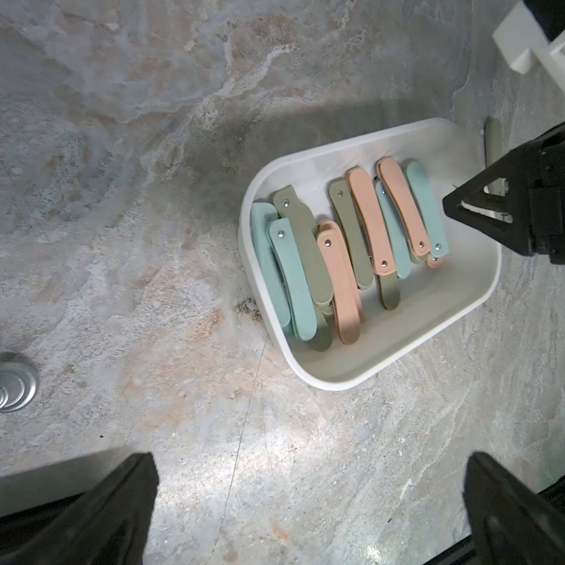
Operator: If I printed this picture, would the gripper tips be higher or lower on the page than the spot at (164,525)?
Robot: Higher.
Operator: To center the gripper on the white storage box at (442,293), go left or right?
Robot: Right.
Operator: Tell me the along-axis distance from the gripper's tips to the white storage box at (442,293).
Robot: About 22.8 centimetres.
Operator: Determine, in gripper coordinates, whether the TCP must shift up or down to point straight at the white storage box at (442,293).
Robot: Down.
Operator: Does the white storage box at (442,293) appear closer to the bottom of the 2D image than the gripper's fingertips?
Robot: No.
